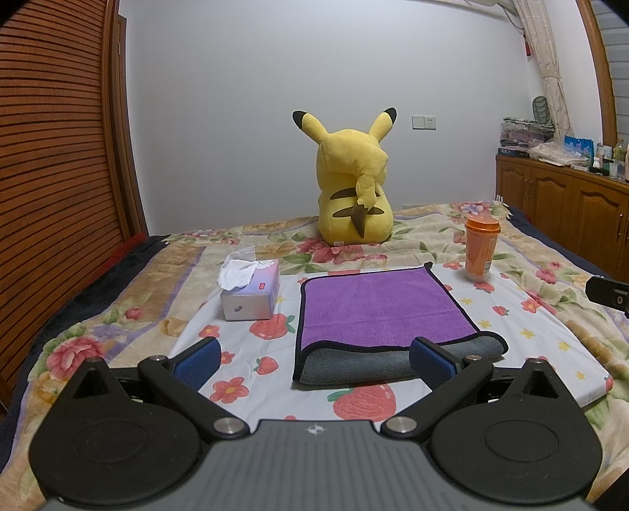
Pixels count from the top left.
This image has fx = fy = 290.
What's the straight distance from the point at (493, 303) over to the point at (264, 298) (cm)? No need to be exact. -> 43 centimetres.
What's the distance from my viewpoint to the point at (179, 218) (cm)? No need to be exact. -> 181 centimetres.
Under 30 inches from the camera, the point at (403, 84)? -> No.
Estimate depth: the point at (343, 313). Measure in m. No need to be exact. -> 0.51 metres.
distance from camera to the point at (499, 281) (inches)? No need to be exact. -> 22 inches.
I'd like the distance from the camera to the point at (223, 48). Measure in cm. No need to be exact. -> 136 centimetres.
